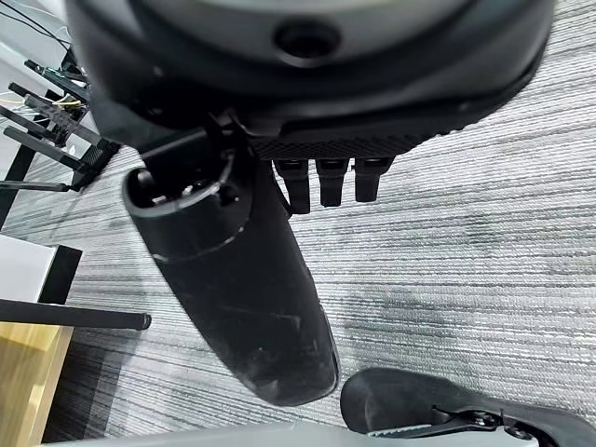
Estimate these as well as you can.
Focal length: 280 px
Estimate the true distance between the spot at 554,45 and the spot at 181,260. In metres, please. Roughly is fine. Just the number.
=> 0.47
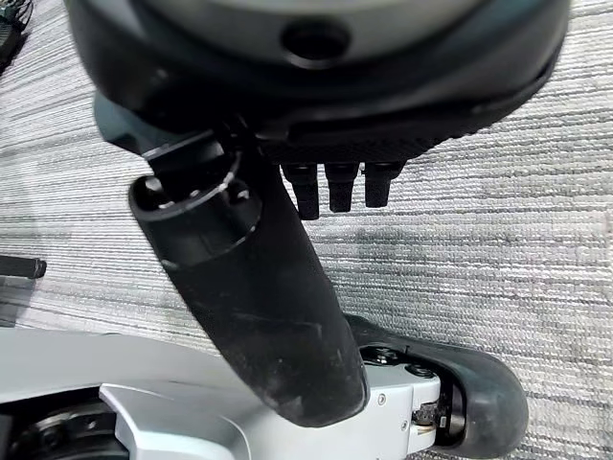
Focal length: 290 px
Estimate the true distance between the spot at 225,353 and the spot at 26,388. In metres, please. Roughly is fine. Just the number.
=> 0.05
